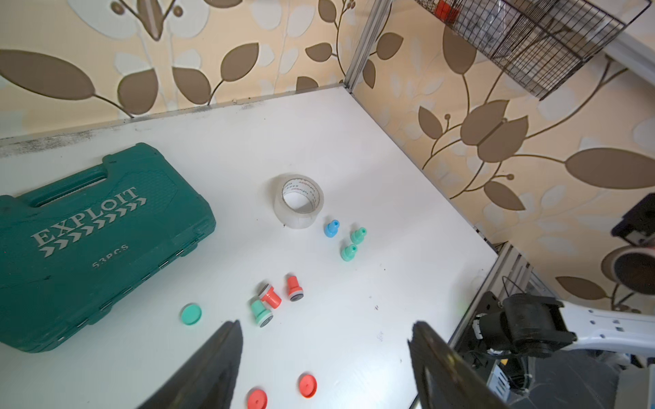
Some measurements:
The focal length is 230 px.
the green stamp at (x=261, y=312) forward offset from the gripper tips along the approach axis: 182 millimetres
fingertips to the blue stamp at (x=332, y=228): 370 millimetres
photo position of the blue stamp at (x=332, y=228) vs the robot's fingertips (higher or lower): higher
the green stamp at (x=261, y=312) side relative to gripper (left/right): left
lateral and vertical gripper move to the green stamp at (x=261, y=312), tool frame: left by 100 millimetres and down by 212 millimetres
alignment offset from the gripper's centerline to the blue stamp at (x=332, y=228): right by 11 millimetres and down by 164 millimetres
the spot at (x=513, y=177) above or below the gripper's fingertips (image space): above
